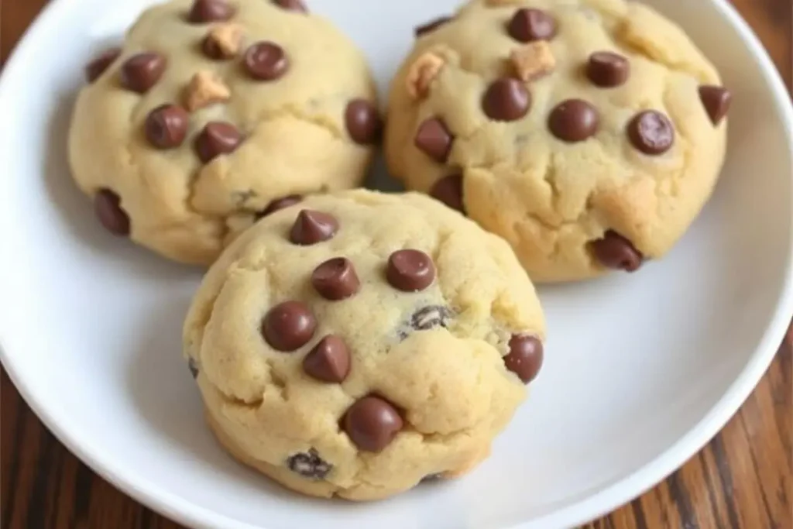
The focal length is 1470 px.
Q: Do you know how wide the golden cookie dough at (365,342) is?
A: Approx. 5.9cm
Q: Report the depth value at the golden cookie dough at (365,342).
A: Approx. 24.1cm
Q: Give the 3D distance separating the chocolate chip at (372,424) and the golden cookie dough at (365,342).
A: Approx. 1.4cm
